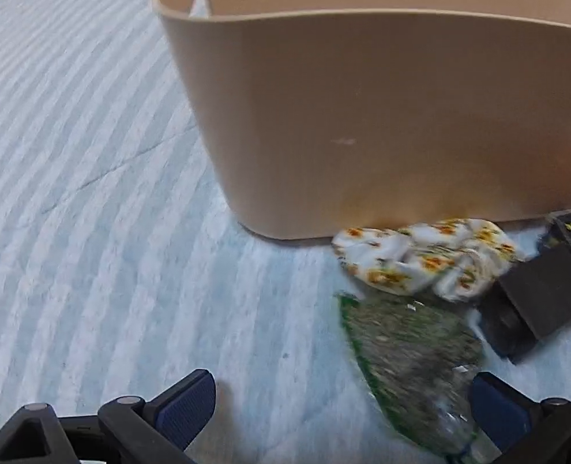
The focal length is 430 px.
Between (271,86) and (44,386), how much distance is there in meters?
0.162

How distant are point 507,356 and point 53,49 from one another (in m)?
0.437

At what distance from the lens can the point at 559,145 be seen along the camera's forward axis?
14.4 cm

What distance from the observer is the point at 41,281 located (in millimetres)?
200

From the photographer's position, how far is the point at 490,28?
10.3 cm

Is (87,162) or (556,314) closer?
(556,314)

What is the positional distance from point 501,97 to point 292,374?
130 millimetres

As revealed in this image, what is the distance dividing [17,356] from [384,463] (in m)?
0.177

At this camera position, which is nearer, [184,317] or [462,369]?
[462,369]

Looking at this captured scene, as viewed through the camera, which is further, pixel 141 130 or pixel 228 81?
pixel 141 130

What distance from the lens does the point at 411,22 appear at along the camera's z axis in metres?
0.104

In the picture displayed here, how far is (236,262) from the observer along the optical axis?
19.7cm

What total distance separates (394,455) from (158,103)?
0.824 ft

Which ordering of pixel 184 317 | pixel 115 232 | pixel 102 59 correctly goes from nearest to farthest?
1. pixel 184 317
2. pixel 115 232
3. pixel 102 59

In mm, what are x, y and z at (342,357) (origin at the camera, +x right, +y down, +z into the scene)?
(22, 51, 168)

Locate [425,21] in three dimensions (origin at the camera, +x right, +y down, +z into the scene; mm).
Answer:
(36, -59, 103)

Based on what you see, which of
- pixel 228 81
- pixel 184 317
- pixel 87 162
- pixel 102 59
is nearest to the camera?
pixel 228 81

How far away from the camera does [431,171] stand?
15.7 cm

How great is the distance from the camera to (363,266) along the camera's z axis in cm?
15.9

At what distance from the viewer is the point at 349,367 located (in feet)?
0.541

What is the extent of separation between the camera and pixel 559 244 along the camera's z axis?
0.156m

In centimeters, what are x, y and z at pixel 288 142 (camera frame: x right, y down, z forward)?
(0.1, -3.0, 14.5)

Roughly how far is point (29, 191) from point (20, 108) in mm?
110
